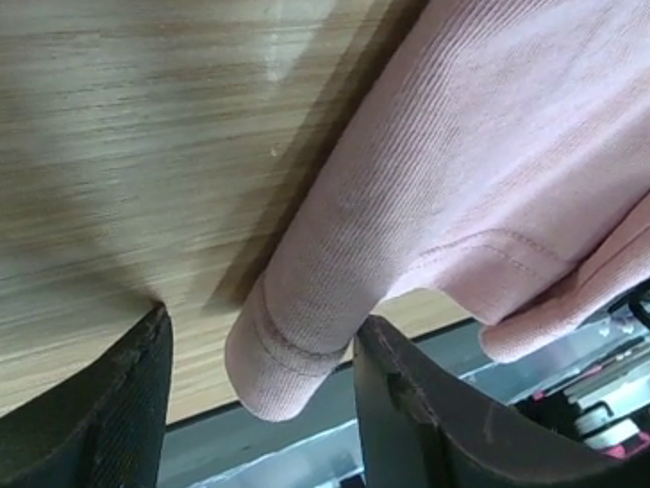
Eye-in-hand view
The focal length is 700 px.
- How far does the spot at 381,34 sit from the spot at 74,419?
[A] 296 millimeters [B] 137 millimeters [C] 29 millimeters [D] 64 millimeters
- [D] 64 millimeters
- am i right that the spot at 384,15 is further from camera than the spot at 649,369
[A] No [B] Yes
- [A] No
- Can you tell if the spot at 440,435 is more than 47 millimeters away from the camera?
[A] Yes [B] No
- [A] Yes
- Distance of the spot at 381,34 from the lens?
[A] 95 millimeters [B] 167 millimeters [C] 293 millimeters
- [A] 95 millimeters
